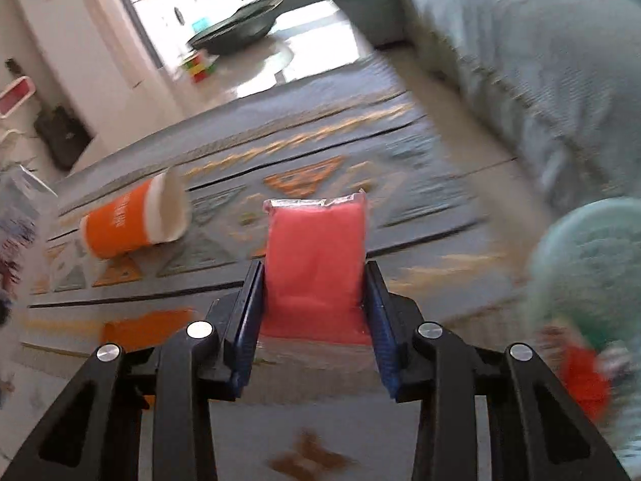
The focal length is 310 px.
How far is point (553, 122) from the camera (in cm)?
46.6
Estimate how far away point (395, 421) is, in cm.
12.5
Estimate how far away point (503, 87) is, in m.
0.616
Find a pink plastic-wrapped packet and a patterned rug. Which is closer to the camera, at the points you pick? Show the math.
Pink plastic-wrapped packet: at (315, 258), depth ≈ 10.6 cm
Patterned rug: at (317, 167), depth ≈ 28.4 cm
Compare the depths: 10.6 < 28.4
Answer: pink plastic-wrapped packet
